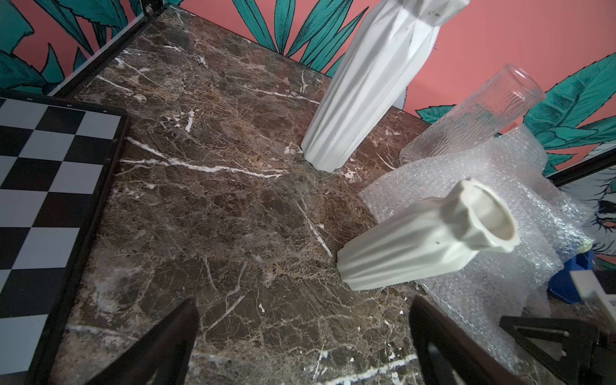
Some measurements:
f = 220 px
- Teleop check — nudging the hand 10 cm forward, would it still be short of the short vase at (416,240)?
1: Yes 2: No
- 2
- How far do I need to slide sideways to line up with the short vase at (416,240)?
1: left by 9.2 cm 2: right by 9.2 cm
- 2
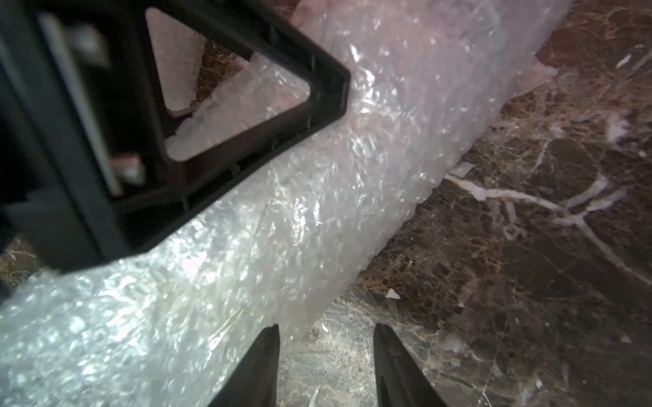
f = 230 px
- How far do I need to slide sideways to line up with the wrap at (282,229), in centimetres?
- Left by 1.5 cm
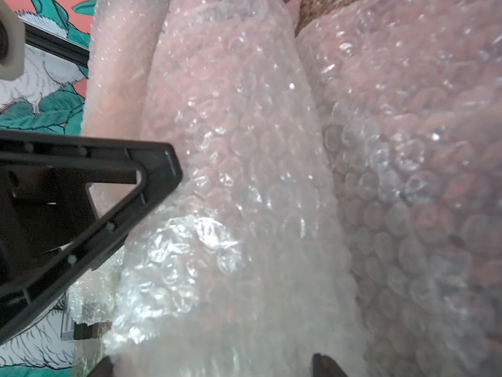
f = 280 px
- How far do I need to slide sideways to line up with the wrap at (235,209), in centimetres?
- Right by 0.6 cm
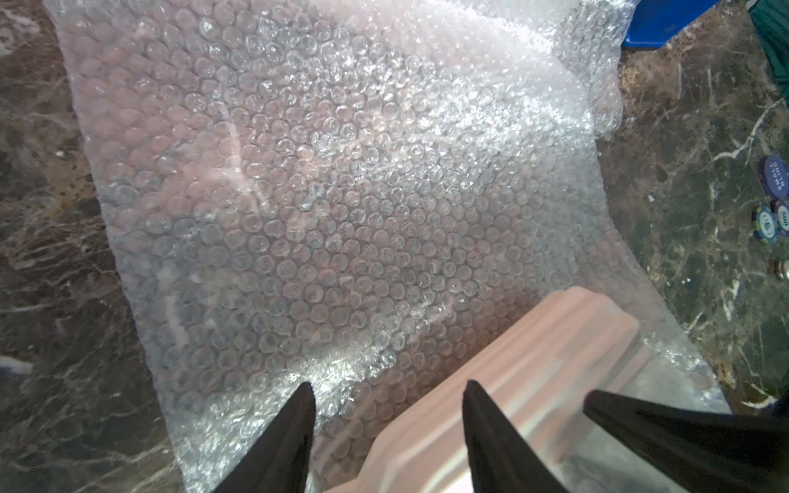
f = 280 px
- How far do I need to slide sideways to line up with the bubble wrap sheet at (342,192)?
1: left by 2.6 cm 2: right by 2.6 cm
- 1
